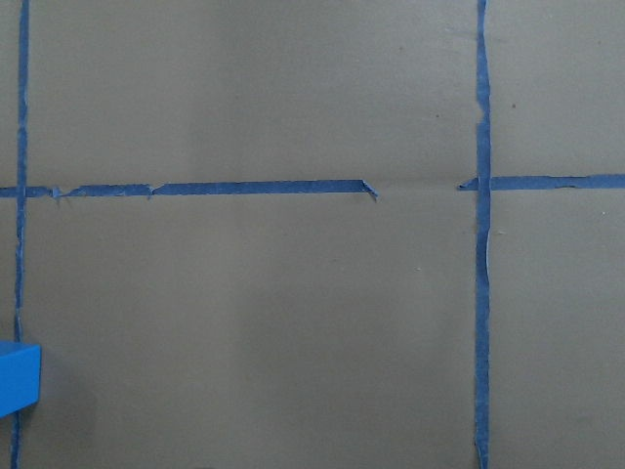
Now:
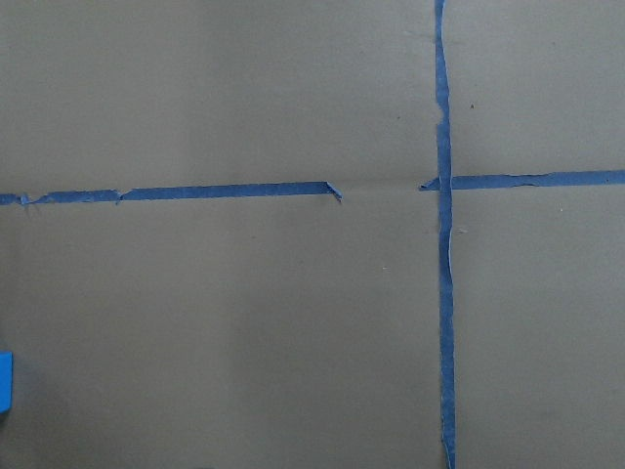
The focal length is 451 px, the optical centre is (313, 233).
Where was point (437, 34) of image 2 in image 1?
[480, 32]
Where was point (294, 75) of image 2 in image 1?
[331, 71]
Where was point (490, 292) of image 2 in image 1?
[528, 295]
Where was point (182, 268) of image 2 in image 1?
[213, 264]
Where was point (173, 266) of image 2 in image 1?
[204, 262]
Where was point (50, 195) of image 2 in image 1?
[81, 189]
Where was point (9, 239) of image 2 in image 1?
[39, 232]
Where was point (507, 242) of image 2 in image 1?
[546, 245]
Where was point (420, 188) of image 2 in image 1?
[458, 187]
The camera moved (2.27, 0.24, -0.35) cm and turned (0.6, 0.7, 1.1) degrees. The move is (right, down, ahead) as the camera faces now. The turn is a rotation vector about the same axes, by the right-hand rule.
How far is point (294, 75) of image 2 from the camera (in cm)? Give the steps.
Same point in image 1: (331, 71)
Lens distortion: small
With the camera's turn undone = (331, 71) rotated by (-0.6, -0.7, -1.1) degrees = (322, 76)
Parallax in x = 322 − 294 = 28 px
Pixels from centre = 322 − 313 = 9 px
Depth = (focal length × move right − pixels from centre × move ahead) ÷ parallax = (451 × 2.27 − 9 × (-0.35)) ÷ 28 = (1023.77 − (-3.15)) ÷ 28 = 1026.92 ÷ 28 = 36.7 cm
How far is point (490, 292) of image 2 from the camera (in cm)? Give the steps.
Same point in image 1: (528, 295)
Lens distortion: small
With the camera's turn undone = (528, 295) rotated by (-0.6, -0.7, -1.1) degrees = (523, 295)
Parallax in x = 523 − 490 = 33 px
Pixels from centre = 523 − 313 = 210 px
Depth = (focal length × move right − pixels from centre × move ahead) ÷ parallax = (451 × 2.27 − 210 × (-0.35)) ÷ 33 = (1023.77 − (-73.5)) ÷ 33 = 1097.27 ÷ 33 = 33.3 cm
